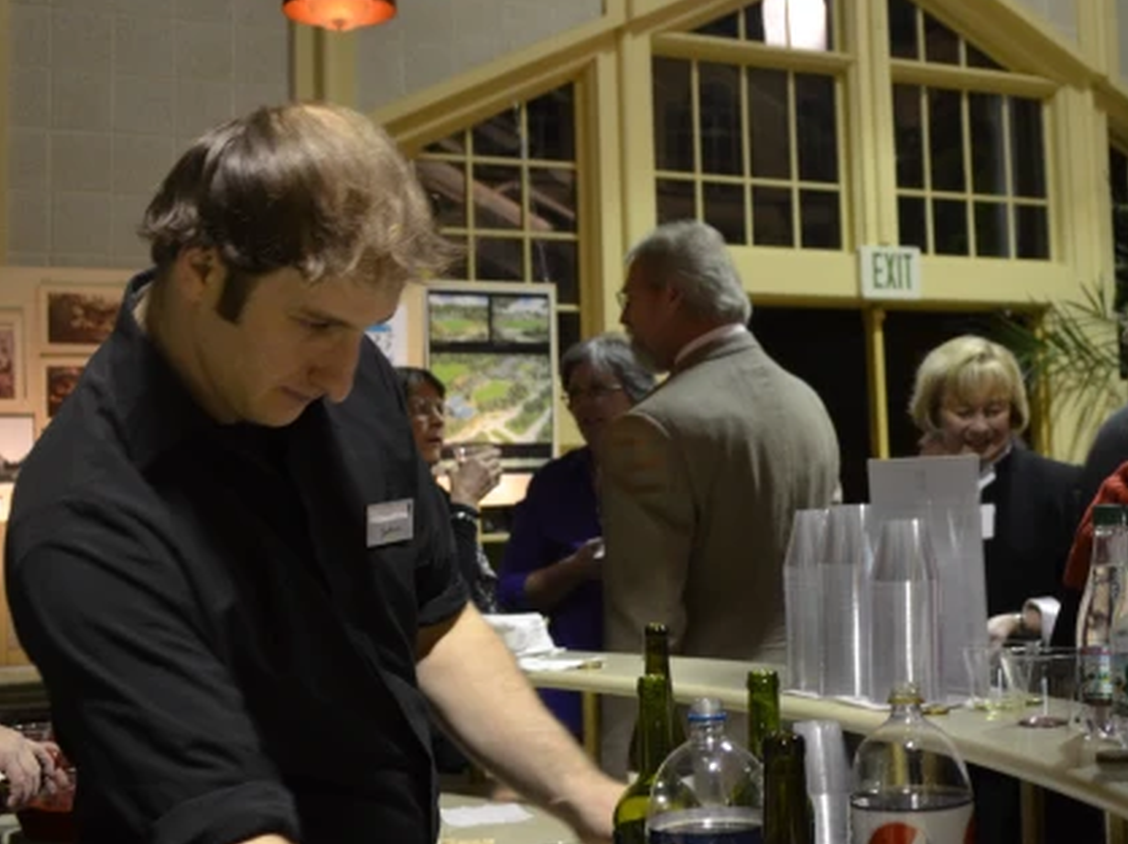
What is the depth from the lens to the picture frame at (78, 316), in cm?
516.4
